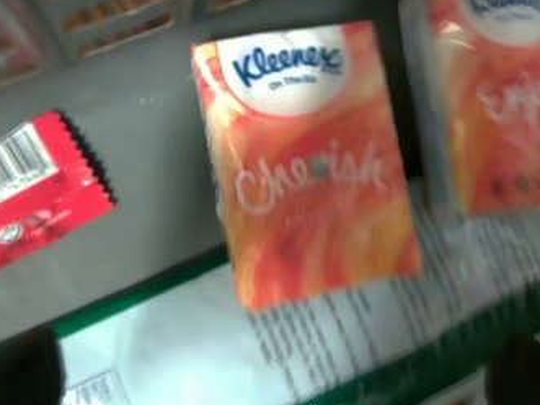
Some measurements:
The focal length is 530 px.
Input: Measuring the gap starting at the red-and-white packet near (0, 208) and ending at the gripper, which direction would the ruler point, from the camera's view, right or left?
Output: right
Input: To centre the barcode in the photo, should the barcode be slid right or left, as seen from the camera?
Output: right
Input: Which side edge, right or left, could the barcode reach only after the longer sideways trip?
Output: right
